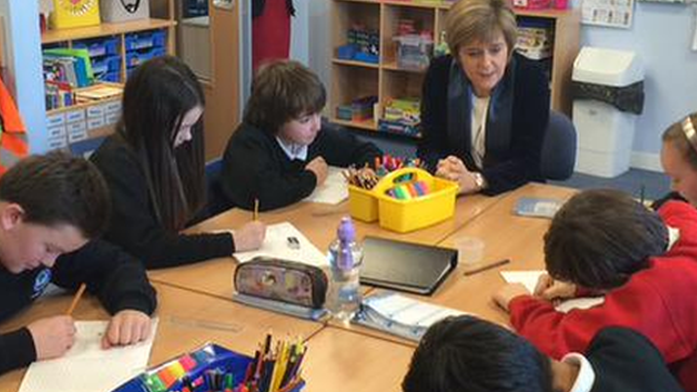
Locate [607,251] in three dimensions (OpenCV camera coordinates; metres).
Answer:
(0.46, 0.10, 1.50)

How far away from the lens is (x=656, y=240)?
59.9 inches

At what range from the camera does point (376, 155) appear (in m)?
2.84

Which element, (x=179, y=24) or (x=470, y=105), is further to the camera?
(x=179, y=24)

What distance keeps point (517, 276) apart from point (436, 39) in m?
3.48

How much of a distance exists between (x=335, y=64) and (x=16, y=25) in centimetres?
287

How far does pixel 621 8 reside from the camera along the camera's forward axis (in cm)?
482

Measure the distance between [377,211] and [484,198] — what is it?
1.30 feet

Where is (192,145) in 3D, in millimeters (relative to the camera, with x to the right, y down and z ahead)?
(-391, -128, 2187)

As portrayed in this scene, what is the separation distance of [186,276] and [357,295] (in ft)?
1.34

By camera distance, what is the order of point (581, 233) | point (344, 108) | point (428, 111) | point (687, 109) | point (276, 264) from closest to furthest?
point (581, 233)
point (276, 264)
point (428, 111)
point (687, 109)
point (344, 108)

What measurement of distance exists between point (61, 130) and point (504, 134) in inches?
89.1

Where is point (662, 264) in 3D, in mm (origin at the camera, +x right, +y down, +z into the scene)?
(548, 120, 1485)

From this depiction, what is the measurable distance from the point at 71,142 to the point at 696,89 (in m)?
3.34

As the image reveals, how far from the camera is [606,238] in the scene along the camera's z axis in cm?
150

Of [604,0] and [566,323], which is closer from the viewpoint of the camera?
[566,323]

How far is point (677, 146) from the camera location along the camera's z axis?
198 centimetres

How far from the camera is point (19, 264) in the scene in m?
1.62

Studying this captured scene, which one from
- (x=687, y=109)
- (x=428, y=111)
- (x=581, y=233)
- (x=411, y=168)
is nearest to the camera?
(x=581, y=233)

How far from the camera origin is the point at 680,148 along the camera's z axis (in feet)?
6.48

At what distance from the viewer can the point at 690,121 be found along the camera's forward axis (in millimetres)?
1993

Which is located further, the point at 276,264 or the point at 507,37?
the point at 507,37

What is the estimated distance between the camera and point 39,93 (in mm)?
3356
